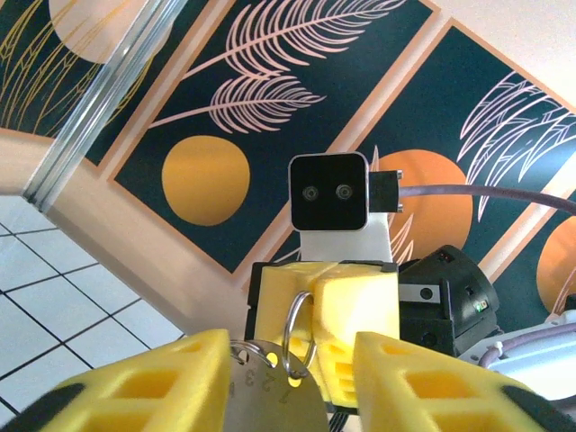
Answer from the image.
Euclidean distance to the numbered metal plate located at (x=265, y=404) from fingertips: 0.8 in
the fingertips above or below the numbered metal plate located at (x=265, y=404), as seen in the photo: above
